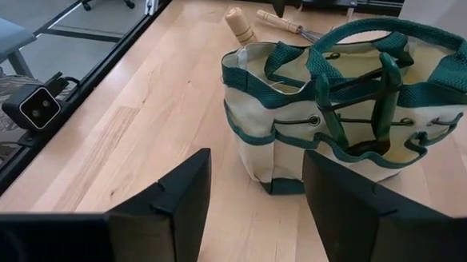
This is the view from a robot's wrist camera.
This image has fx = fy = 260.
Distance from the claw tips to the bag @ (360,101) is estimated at 116 millimetres.
